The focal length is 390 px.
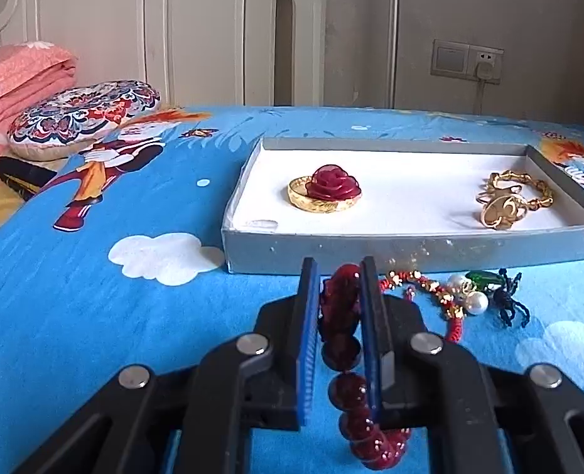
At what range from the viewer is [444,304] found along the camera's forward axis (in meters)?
0.213

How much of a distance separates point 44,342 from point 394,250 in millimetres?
220

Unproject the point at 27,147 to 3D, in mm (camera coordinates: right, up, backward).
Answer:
(-525, 148, -618)

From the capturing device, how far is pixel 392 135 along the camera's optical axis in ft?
1.561

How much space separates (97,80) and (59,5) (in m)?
0.324

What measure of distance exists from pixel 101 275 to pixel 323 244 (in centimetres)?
15.3

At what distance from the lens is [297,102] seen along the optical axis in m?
0.889

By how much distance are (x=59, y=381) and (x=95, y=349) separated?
0.099 feet

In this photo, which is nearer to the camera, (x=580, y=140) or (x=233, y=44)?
(x=580, y=140)

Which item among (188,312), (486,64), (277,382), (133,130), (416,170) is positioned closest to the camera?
(277,382)

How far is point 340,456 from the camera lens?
14.4cm

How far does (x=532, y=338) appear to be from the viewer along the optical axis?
7.27 inches

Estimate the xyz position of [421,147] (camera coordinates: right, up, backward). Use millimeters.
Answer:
(128, 88, -364)

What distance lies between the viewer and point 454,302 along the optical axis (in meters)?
0.213

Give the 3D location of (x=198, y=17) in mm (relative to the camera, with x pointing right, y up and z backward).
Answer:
(-257, 550, -861)

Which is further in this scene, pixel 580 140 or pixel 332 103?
pixel 332 103

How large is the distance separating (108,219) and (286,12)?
0.734 m

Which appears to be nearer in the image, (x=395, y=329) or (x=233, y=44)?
(x=395, y=329)

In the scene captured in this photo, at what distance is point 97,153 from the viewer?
419mm

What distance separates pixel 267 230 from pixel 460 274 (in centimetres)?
12.8

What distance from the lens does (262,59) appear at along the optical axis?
2.872ft

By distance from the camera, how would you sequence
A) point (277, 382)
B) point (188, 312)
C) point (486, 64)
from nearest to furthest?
point (277, 382)
point (188, 312)
point (486, 64)

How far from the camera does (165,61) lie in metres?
0.951
